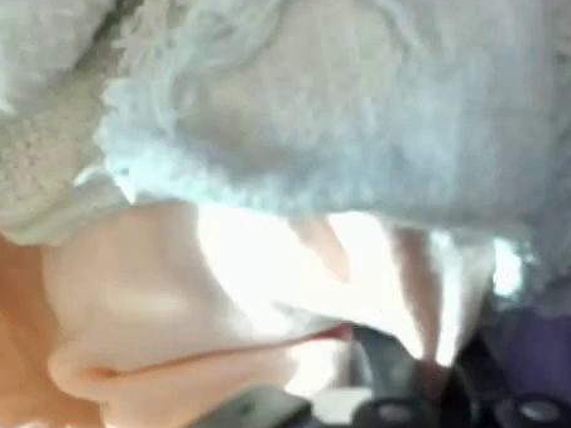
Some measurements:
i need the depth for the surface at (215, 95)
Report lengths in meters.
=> 0.139 m
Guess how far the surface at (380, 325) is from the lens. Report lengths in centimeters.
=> 15.8 cm
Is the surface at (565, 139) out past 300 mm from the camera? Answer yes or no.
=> no
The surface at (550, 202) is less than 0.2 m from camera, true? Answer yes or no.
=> yes
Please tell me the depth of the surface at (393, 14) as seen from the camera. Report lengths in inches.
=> 5.3 in
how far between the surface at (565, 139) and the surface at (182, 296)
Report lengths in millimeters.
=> 76 mm
